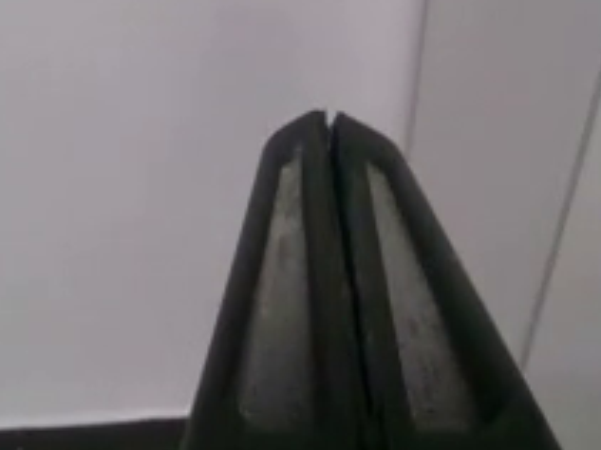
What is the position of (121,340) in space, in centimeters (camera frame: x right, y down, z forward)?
(-16.7, 10.6, 84.5)

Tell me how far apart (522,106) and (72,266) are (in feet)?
1.45

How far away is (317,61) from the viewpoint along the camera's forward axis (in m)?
0.67

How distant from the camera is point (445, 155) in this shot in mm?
621

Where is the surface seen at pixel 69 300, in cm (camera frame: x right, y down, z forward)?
(-20.4, 6.7, 80.3)

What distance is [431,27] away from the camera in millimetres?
638

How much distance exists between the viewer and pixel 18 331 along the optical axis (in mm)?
822

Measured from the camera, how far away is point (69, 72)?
25.69 inches

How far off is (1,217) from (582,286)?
1.524 ft

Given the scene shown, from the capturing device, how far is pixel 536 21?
44.2 centimetres

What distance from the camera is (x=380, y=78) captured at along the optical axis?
2.254 ft

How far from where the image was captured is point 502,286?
20.64 inches

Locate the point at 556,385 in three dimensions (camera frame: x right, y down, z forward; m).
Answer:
(0.144, 0.091, 0.530)

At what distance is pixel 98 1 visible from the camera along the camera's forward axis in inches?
24.39
